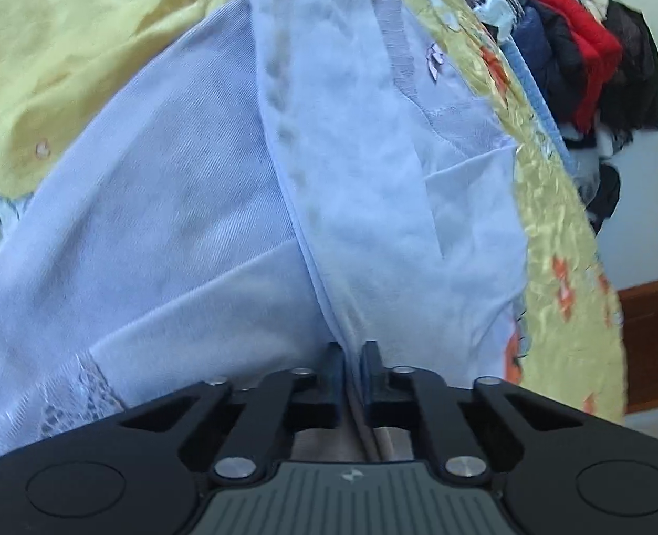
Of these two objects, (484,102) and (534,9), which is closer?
(484,102)

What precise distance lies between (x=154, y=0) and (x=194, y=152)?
0.256 ft

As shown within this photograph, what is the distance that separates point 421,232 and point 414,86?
0.134 m

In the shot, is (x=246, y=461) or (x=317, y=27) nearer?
(x=246, y=461)

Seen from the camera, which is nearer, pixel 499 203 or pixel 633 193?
pixel 499 203

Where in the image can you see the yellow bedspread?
(41, 13)

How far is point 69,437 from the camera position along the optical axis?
0.202ft

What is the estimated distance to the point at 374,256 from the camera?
0.605 feet

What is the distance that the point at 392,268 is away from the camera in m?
0.191

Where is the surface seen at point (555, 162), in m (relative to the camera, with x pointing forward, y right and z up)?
(0.662, 0.445, 0.205)

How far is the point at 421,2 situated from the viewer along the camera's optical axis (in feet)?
1.133

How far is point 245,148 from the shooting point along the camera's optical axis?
0.505 ft

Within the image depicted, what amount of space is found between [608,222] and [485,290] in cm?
218.1

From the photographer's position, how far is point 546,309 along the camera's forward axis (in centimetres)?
38.5

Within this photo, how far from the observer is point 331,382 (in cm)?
10.1

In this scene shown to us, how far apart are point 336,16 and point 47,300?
0.226 meters

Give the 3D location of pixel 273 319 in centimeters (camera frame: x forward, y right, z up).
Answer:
(14.4, -2.1, -1.9)

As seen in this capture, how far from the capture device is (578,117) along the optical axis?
4.498 feet
